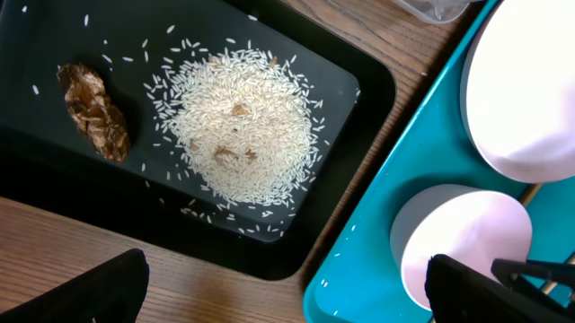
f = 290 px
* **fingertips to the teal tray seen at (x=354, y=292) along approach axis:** 140 millimetres
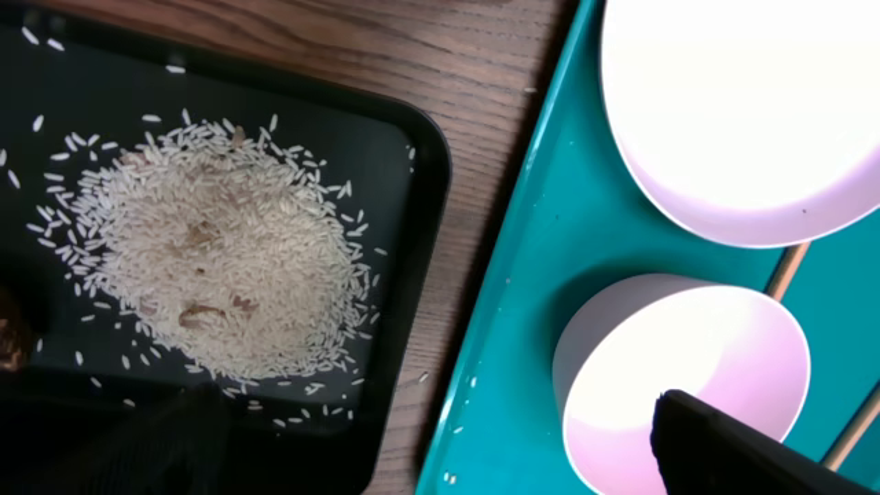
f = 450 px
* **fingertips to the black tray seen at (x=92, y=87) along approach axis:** 113 millimetres
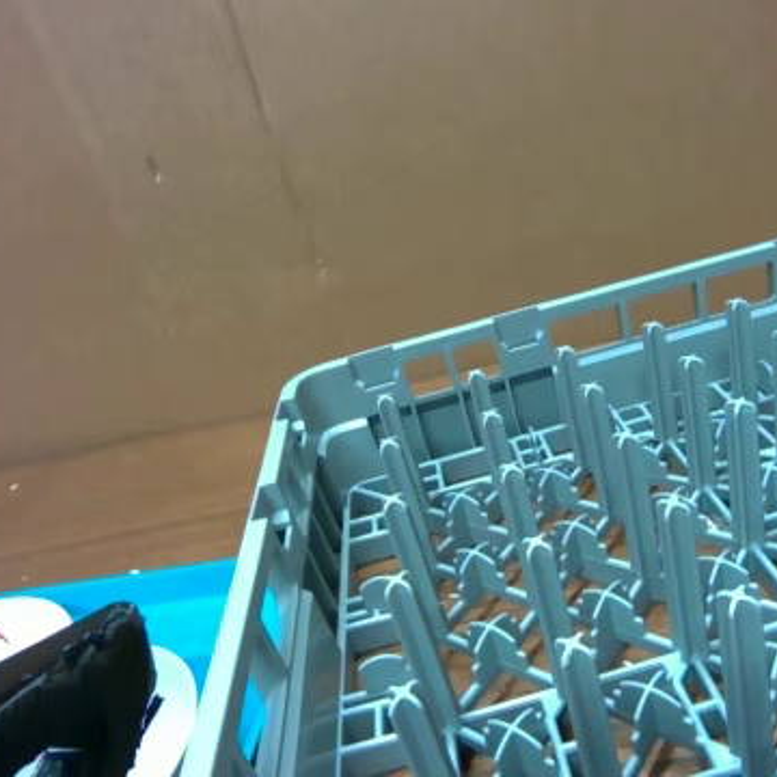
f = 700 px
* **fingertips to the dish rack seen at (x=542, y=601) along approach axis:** 129 millimetres
